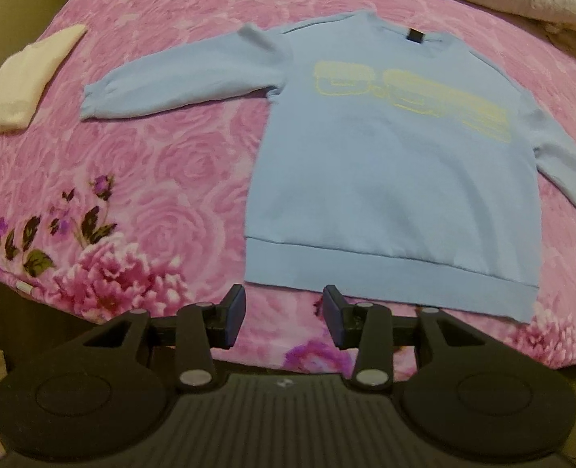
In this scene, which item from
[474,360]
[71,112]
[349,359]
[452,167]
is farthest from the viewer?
[71,112]

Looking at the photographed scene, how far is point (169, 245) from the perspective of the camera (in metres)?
0.38

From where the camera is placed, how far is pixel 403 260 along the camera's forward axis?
36.1 cm

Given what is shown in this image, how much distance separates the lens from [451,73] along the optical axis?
0.45 meters

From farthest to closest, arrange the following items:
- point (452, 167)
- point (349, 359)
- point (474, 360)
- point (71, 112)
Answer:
point (71, 112) → point (452, 167) → point (349, 359) → point (474, 360)

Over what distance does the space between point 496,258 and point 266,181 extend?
1.141 ft

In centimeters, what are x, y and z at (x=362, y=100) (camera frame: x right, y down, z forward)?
(12.1, -21.4, 43.5)

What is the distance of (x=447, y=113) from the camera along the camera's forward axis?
426 mm

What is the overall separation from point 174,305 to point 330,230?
0.22 m

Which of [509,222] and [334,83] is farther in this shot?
[334,83]

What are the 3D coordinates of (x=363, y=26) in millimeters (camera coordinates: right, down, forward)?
(155, -420, 483)

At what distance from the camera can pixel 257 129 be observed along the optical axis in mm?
427

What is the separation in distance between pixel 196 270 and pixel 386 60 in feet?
1.59

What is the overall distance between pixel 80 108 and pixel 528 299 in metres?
0.87

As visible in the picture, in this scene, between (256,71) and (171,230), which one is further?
(256,71)

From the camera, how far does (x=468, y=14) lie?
49.6cm

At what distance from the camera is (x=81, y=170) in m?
0.42

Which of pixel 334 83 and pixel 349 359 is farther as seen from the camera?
pixel 334 83

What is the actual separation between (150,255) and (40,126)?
447 mm

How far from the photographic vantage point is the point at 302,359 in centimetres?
34.2

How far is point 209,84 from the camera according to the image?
43.7 centimetres

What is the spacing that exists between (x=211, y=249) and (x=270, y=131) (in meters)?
0.19

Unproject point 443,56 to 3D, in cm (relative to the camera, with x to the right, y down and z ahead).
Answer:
(31.6, -35.4, 46.3)
